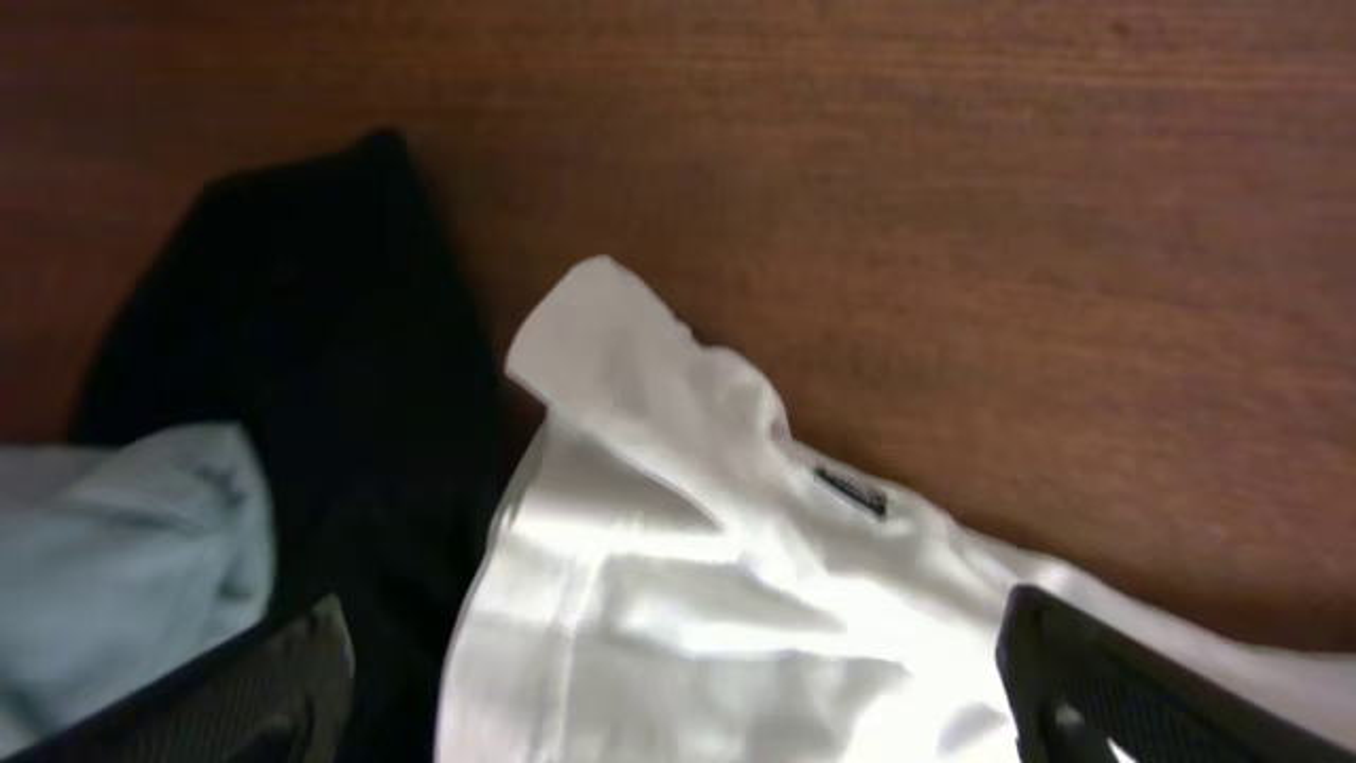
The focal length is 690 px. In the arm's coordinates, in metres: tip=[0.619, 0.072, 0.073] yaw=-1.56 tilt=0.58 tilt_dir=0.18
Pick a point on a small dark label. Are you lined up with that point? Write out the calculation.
Small dark label: pixel (848, 492)
Going straight down, the gripper lands at: (702, 566)
Gap right in the picture ≈ 0.032 m
Gap up in the picture ≈ 0.016 m
Picture right, in the arm's axes = (cos(yaw), sin(yaw)) = (cos(-1.56), sin(-1.56)) = (0.011, -1.000)
Picture up, in the arm's axes = (-sin(yaw), cos(yaw)) = (1.000, 0.011)
Move = gap right · picture right + gap up · picture up = 0.032 · (0.011, -1.000) + 0.016 · (1.000, 0.011) = (0.016, -0.032) m
Target = tip + move = (0.619, 0.072) + (0.016, -0.032) = (0.635, 0.040) m
Distance to move = √(0.016² + (-0.032)²) = 0.036 m
Lined up (within 0.02 m)? 0.036 ≥ 0.02, so no
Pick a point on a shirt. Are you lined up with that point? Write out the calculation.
Shirt: pixel (700, 617)
Going straight down, the gripper lands at: (702, 566)
Gap right in the picture ≈ -0.001 m
Gap up in the picture ≈ -0.012 m
Picture right, in the arm's axes = (cos(yaw), sin(yaw)) = (cos(-1.56), sin(-1.56)) = (0.011, -1.000)
Picture up, in the arm's axes = (-sin(yaw), cos(yaw)) = (1.000, 0.011)
Move = gap right · picture right + gap up · picture up = -0.001 · (0.011, -1.000) + (-0.012) · (1.000, 0.011) = (-0.012, 0.001) m
Target = tip + move = (0.619, 0.072) + (-0.012, 0.001) = (0.607, 0.073) m
Distance to move = √((-0.012)² + 0.001²) = 0.012 m
Lined up (within 0.02 m)? 0.012 < 0.02, so yes
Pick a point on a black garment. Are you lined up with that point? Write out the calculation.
Black garment: pixel (299, 361)
Going straight down, the gripper lands at: (702, 566)
Gap right in the picture ≈ -0.096 m
Gap up in the picture ≈ 0.045 m
Picture right, in the arm's axes = (cos(yaw), sin(yaw)) = (cos(-1.56), sin(-1.56)) = (0.011, -1.000)
Picture up, in the arm's axes = (-sin(yaw), cos(yaw)) = (1.000, 0.011)
Move = gap right · picture right + gap up · picture up = -0.096 · (0.011, -1.000) + 0.045 · (1.000, 0.011) = (0.044, 0.096) m
Target = tip + move = (0.619, 0.072) + (0.044, 0.096) = (0.663, 0.168) m
Distance to move = √(0.044² + 0.096²) = 0.106 m
Lined up (within 0.02 m)? 0.106 ≥ 0.02, so no
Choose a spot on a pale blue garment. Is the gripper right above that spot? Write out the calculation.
Pale blue garment: pixel (128, 554)
Going straight down, the gripper lands at: (702, 566)
Gap right in the picture ≈ -0.112 m
Gap up in the picture ≈ 0.002 m
Picture right, in the arm's axes = (cos(yaw), sin(yaw)) = (cos(-1.56), sin(-1.56)) = (0.011, -1.000)
Picture up, in the arm's axes = (-sin(yaw), cos(yaw)) = (1.000, 0.011)
Move = gap right · picture right + gap up · picture up = -0.112 · (0.011, -1.000) + 0.002 · (1.000, 0.011) = (0.001, 0.112) m
Target = tip + move = (0.619, 0.072) + (0.001, 0.112) = (0.620, 0.184) m
Distance to move = √(0.001² + 0.112²) = 0.112 m
Lined up (within 0.02 m)? 0.112 ≥ 0.02, so no
